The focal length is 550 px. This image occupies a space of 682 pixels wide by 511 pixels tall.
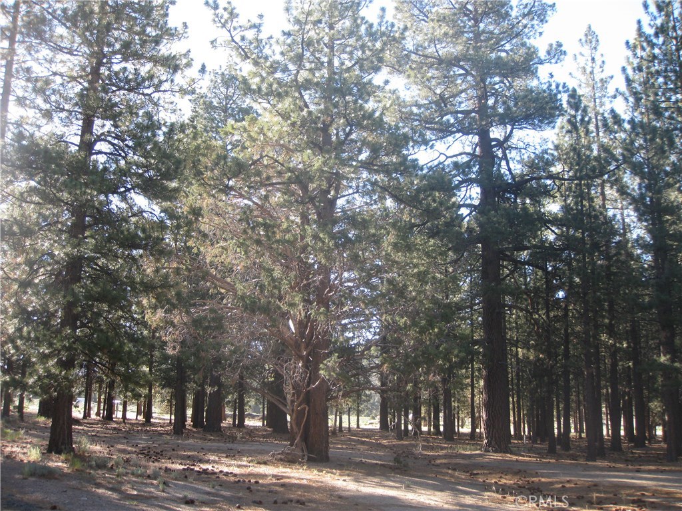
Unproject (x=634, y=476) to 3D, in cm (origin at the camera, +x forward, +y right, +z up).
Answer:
(1531, 822, -619)

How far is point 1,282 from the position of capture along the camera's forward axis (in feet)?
37.5

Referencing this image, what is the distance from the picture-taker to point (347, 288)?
14477 millimetres

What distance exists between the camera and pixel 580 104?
2147 centimetres

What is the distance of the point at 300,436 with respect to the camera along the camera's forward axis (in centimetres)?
1537

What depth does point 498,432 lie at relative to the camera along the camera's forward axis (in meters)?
20.8

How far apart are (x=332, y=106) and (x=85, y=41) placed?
6087 millimetres

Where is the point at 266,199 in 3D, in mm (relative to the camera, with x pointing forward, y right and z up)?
(15359, -2106, 1582)

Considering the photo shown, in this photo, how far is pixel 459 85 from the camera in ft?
71.6

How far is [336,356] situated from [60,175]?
734 centimetres

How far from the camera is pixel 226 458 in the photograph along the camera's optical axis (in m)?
15.7

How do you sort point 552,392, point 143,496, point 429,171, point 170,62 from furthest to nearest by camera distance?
1. point 552,392
2. point 429,171
3. point 170,62
4. point 143,496

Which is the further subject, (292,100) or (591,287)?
(591,287)

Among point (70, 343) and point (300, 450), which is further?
point (300, 450)

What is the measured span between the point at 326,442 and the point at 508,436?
10.7 meters

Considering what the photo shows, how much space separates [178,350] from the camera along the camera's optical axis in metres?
14.8

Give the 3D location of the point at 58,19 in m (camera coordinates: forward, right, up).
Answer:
(12.25, -6.34, 5.29)

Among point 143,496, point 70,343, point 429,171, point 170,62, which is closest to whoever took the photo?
point 143,496

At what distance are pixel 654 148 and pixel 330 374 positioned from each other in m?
15.6

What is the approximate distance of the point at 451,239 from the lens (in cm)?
1861

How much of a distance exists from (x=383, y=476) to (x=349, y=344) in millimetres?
3505

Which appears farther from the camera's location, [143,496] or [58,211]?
[58,211]

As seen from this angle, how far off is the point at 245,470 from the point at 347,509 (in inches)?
182
